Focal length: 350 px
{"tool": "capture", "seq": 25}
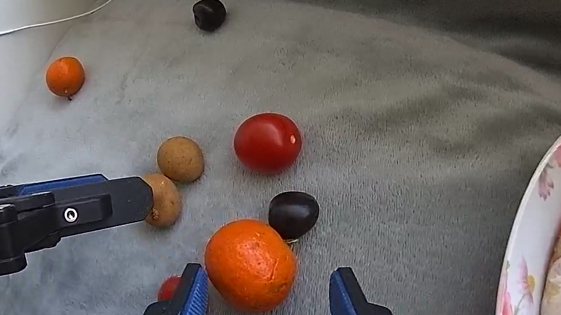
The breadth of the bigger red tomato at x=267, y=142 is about 3.3 cm.
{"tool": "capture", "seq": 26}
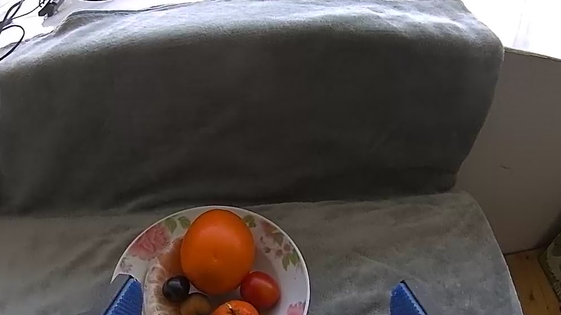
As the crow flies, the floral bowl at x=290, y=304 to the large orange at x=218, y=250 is 7.7 cm.
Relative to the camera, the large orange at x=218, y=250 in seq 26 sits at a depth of 27.8 cm.
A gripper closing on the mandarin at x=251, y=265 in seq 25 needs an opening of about 3.5 cm.
